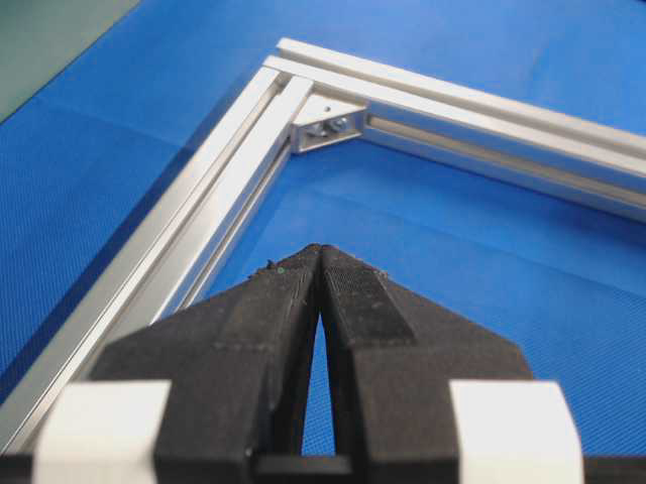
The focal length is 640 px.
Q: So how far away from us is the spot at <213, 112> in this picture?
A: About 34.1cm
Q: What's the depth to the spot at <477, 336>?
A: About 7.9cm
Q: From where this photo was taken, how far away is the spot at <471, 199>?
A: About 31.2cm
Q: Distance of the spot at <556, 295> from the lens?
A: About 27.7cm
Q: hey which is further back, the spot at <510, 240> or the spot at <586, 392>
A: The spot at <510, 240>
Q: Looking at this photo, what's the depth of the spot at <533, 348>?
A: About 25.8cm
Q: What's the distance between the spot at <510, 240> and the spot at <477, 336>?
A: About 22.9cm
